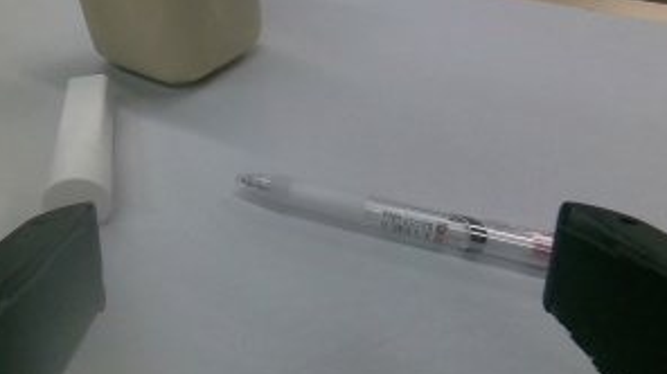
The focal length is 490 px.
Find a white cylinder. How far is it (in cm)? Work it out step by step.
Pixel: (79, 145)
Edge pixels: (57, 138), (112, 150)
Apparent span = sqrt((112 - 57)^2 + (150 - 138)^2) = 56 px
True span: about 2.2 cm
Depth = focal length * true span / apparent span = 490 * 2.2 / 56 = 19.2 cm
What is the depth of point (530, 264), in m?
0.17
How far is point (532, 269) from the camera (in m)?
0.17
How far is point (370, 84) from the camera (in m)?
0.27
